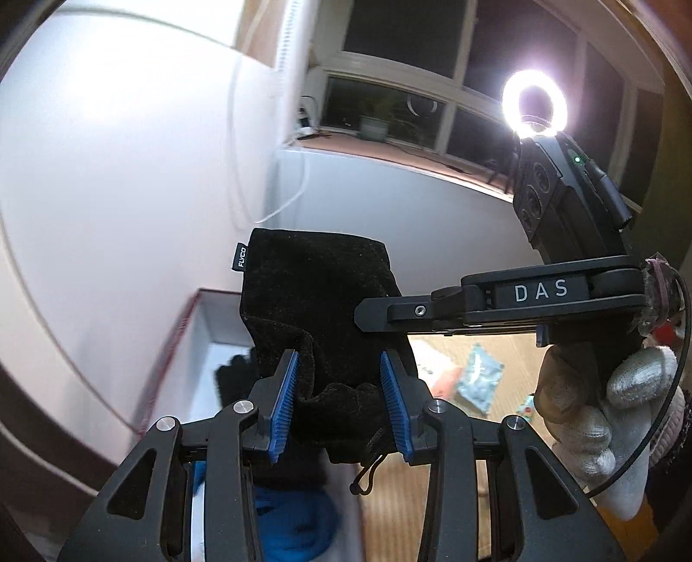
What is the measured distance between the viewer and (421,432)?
0.068 m

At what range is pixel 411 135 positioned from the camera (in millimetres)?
1128

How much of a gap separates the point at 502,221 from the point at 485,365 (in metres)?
0.534

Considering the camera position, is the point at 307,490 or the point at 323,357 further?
the point at 307,490

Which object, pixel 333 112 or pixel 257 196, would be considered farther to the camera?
pixel 333 112

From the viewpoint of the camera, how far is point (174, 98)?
0.155 metres

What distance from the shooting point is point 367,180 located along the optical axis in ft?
2.118

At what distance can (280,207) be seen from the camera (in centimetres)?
68.3

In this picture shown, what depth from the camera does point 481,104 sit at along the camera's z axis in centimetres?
104.3

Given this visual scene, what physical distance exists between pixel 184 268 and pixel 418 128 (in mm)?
1274

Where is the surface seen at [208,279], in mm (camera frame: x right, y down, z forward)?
(-186, -12, 337)

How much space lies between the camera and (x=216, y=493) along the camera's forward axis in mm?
42

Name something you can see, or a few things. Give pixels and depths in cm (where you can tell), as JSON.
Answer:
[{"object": "black velvet drawstring pouch", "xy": [320, 303], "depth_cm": 14.6}, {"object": "ring light", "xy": [534, 104]}, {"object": "dark window", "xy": [389, 108]}]

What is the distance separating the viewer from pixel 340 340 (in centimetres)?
13.4

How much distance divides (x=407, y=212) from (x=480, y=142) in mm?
983

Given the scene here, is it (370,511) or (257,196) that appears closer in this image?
(370,511)

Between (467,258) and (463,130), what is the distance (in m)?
0.885

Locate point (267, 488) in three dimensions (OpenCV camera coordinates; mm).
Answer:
(-69, 187, 189)
